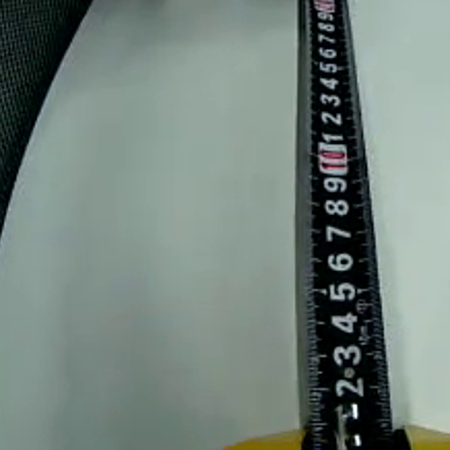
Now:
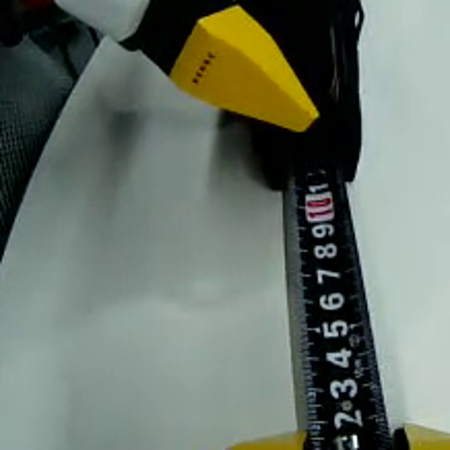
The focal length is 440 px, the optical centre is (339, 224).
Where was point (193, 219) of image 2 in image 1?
[232, 8]
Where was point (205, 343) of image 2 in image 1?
[240, 71]
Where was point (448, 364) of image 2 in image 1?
[421, 80]
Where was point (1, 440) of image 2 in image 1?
[54, 170]
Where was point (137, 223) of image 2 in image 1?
[187, 15]
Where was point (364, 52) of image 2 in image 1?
out of view
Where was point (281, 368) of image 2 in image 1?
[298, 81]
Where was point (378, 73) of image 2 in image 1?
out of view
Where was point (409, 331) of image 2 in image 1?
[392, 61]
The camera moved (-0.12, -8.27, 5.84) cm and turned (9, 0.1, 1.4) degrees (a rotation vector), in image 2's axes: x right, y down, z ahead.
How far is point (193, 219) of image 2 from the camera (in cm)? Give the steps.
In image 1: (232, 8)
Lens distortion: too large to triangulate
Depth ≈ 18.0 cm
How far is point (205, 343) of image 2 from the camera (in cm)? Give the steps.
In image 1: (240, 71)
Lens distortion: too large to triangulate
Depth ≈ 14.8 cm
